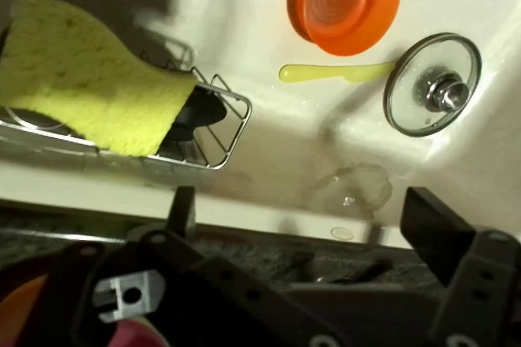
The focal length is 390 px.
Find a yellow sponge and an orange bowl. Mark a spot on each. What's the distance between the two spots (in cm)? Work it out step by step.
Yellow sponge: at (71, 77), depth ≈ 23.8 cm
Orange bowl: at (347, 1), depth ≈ 45.8 cm
Gap across the image ≈ 27.5 cm
Depth gap = 45.8 - 23.8 = 22.0 cm
Distance = √(gap across the image² + depth gap²) = √(27.5² + 22.0²) = 35.2 cm
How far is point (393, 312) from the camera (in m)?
0.088
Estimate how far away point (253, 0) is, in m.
0.423
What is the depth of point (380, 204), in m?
0.457
